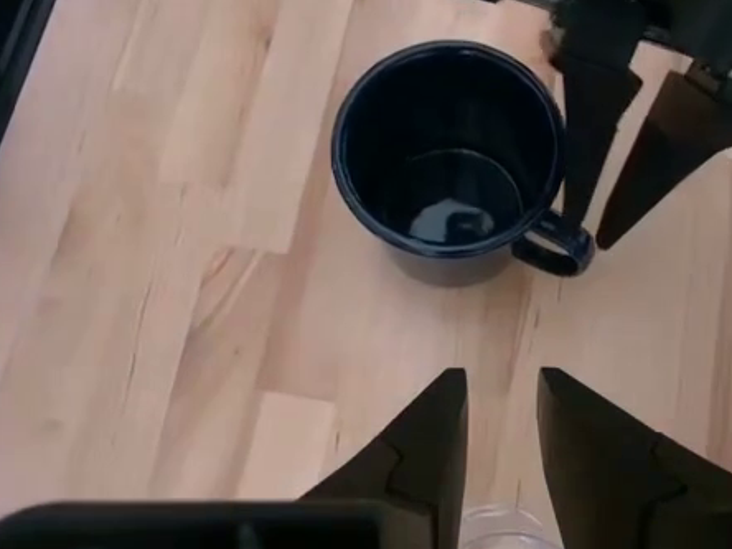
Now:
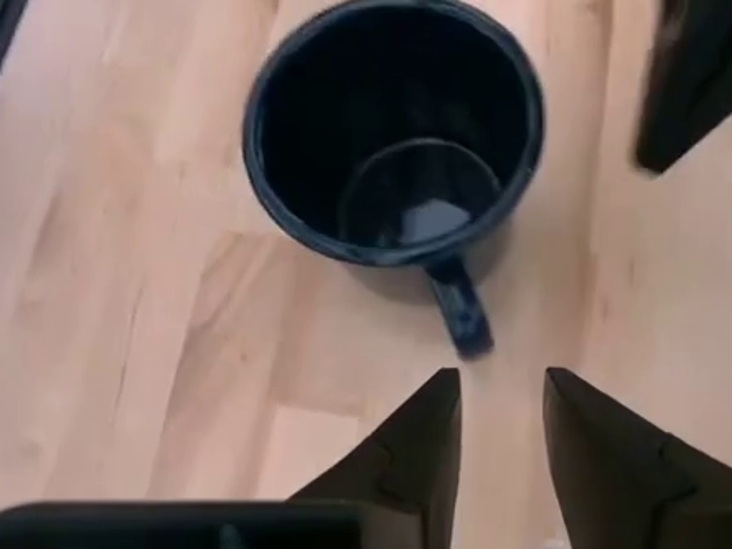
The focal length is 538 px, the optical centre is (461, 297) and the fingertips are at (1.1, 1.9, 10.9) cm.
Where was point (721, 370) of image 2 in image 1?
[627, 371]
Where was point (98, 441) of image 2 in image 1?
[110, 421]
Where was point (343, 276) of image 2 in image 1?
[323, 283]
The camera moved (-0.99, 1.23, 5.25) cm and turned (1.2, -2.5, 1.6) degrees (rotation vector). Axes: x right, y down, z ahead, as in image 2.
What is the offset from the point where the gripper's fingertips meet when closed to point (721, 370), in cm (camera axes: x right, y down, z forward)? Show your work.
Same point in image 1: (627, 371)
Lens distortion: small
Corrected for the turn = (627, 371) rotated by (-1.2, 2.5, -1.6) degrees = (656, 379)
Disparity in x = 656 - 721 = -65 px
Pixels from centre = 656 - 461 = 195 px
Depth = (focal length × move right - pixels from centre × move ahead) / disparity = (538 × (-0.99) - 195 × 5.25) / (-65) = (-532.62 - 1023.75) / (-65) = -1556.37 / (-65) = 23.9 cm
Right of the camera = (x - centre x) × depth / focal length = (721 - 461) × 23.9 / 538 = 11.6 cm
Down from the camera = (y - centre y) × depth / focal length = (370 - 297) × 23.9 / 538 = 3.2 cm
From the fingertips = (right, down, depth) - fingertips = (11.6, 3.2, 23.9) - (1.1, 1.9, 10.9) = (10.5, 1.3, 13.0) cm
Between the fingers? no
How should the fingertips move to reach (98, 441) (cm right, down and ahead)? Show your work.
Same point in image 1: (110, 421)
Lens distortion: small
Corrected for the turn = (110, 421) rotated by (-1.2, 2.5, -1.6) degrees = (144, 439)
Disparity in x = 144 - 98 = 46 px
Pixels from centre = 144 - 461 = -317 px
Depth = (focal length × move right - pixels from centre × move ahead) / disparity = (538 × (-0.99) - (-317) × 5.25) / 46 = (-532.62 - (-1664.25)) / 46 = 1131.63 / 46 = 24.6 cm
Right of the camera ≈ -16.9 cm
Down from the camera ≈ 6.6 cm
From the fingertips = (right, down, depth) - fingertips = (-16.9, 6.6, 24.6) - (1.1, 1.9, 10.9) = (-18.0, 4.7, 13.7) cm
Between the fingers? no
